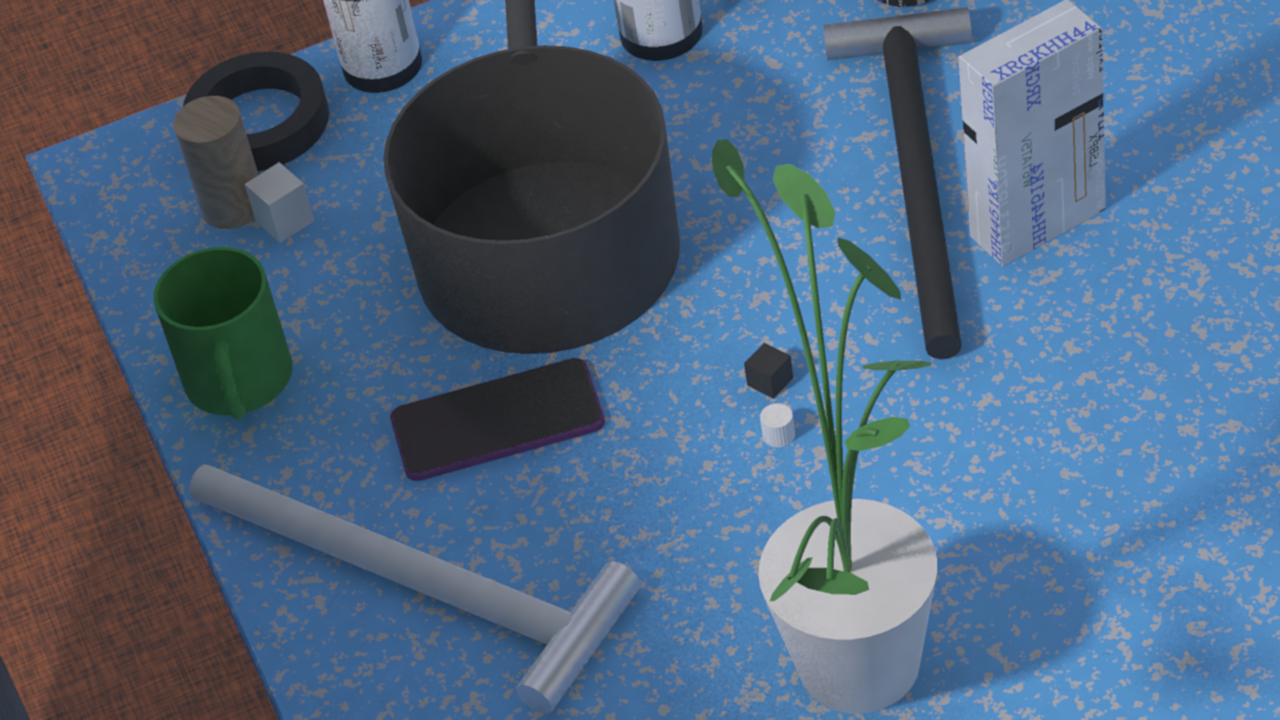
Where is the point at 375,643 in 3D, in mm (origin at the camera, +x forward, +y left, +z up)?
(2019, 173, -186)

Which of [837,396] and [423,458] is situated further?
[423,458]

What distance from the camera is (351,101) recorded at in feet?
7.809

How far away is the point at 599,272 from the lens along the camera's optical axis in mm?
2130

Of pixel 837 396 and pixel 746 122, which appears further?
pixel 746 122

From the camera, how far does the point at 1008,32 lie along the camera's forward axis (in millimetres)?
2082

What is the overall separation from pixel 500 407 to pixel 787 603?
341 mm

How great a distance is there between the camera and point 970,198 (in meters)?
2.168

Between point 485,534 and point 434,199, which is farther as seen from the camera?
point 434,199

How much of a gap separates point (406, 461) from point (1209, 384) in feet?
1.799

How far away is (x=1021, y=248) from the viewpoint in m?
2.175

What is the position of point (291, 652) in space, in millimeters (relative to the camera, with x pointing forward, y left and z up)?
(2022, 229, -192)

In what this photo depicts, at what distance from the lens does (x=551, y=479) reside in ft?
6.874

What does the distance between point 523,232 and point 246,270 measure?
213 mm

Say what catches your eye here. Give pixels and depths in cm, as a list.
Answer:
- hammer [442,581]: 201.6 cm
- box [1034,131]: 210.2 cm

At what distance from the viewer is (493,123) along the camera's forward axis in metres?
2.265

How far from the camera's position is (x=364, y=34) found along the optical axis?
233.9 cm

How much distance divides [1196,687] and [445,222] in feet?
2.225
